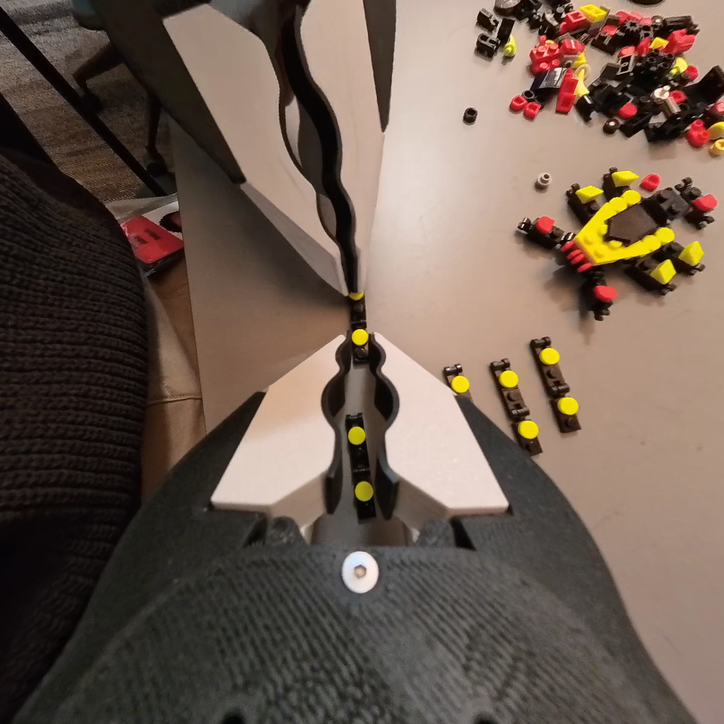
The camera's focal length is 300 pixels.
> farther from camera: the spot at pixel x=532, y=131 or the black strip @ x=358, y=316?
spot at pixel x=532, y=131
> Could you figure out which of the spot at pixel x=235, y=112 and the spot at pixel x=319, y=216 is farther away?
spot at pixel x=319, y=216
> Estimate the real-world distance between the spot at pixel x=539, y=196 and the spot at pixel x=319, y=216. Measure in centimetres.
13.3
